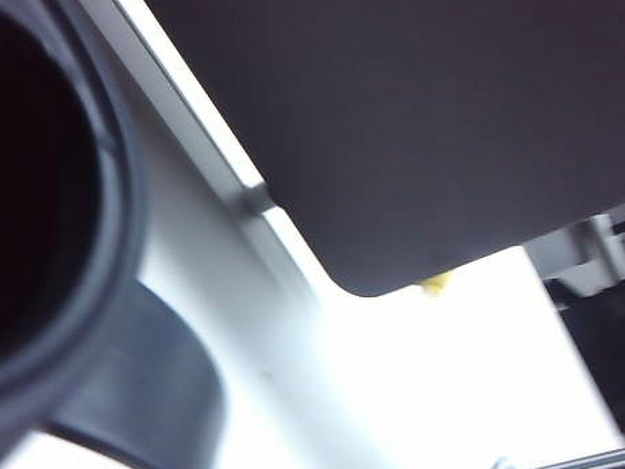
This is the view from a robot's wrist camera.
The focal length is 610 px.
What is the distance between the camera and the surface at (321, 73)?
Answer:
Seen from the camera, the surface at (321, 73) lies at a depth of 36.8 centimetres.
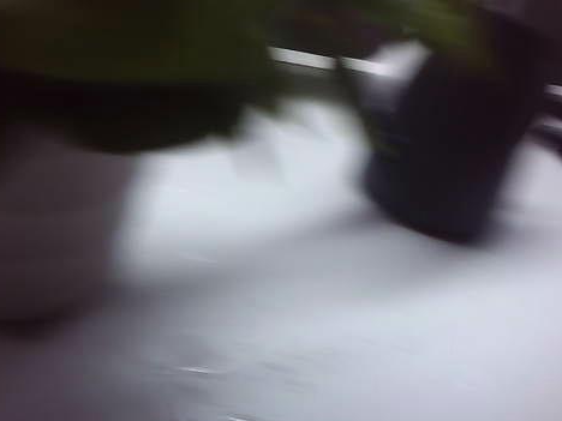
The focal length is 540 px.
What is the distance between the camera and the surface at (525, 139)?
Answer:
Seen from the camera, the surface at (525, 139) lies at a depth of 45.3 centimetres.
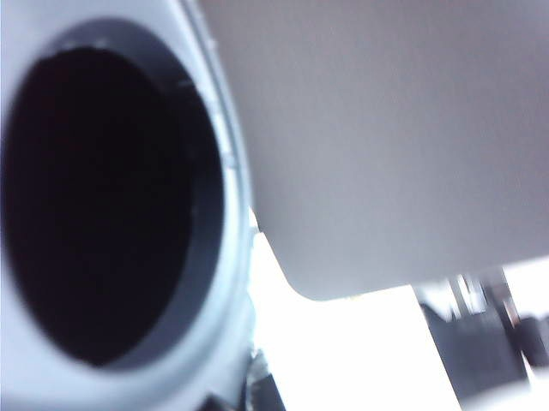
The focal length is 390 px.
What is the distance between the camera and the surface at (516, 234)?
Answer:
Seen from the camera, the surface at (516, 234) lies at a depth of 31.2 centimetres.
